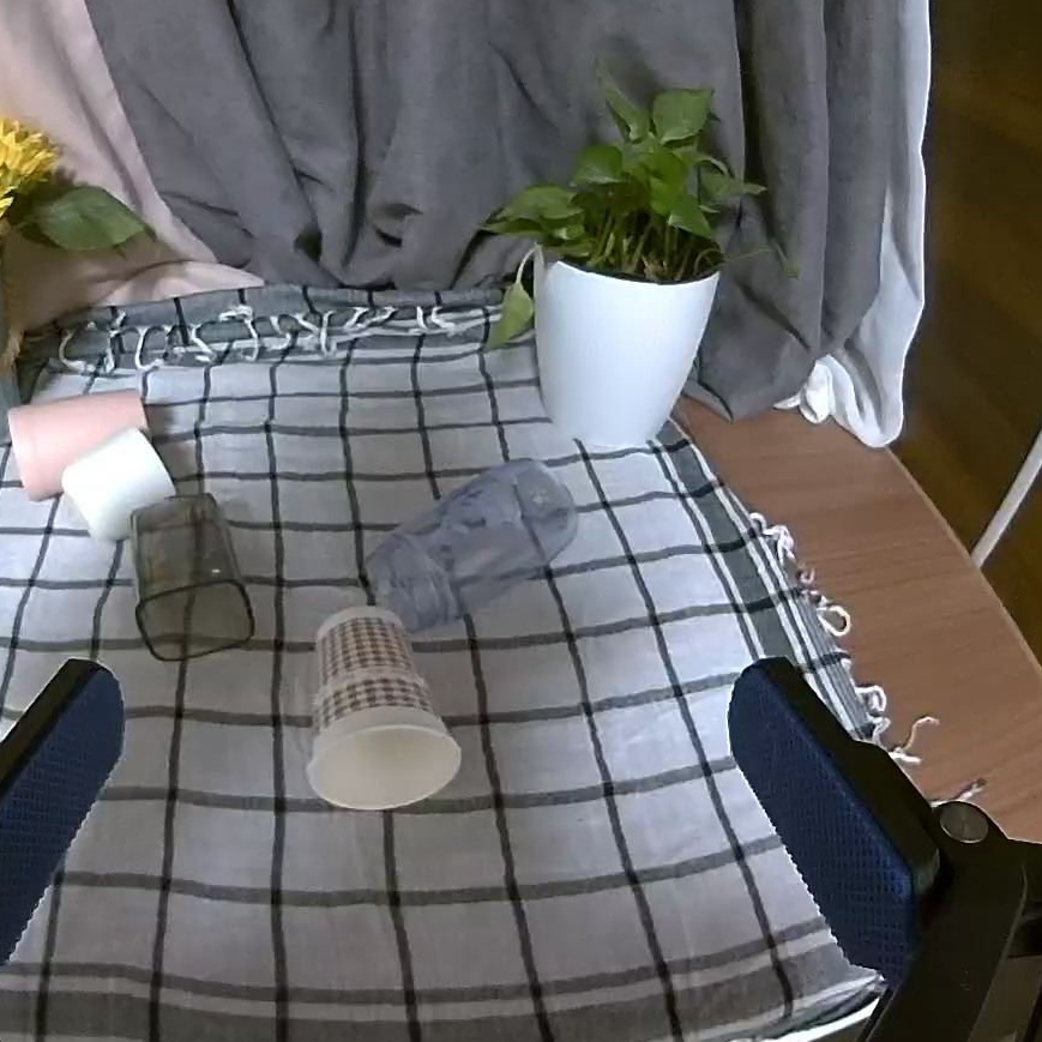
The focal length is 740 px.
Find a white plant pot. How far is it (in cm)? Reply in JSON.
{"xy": [616, 345], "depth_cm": 50.7}
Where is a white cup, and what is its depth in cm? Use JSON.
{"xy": [384, 751], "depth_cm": 32.4}
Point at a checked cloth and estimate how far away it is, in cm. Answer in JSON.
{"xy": [596, 903], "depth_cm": 30.6}
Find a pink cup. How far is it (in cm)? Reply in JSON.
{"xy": [56, 432], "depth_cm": 49.6}
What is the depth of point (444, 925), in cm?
30.0
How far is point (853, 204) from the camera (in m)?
0.472
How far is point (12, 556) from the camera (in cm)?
47.8
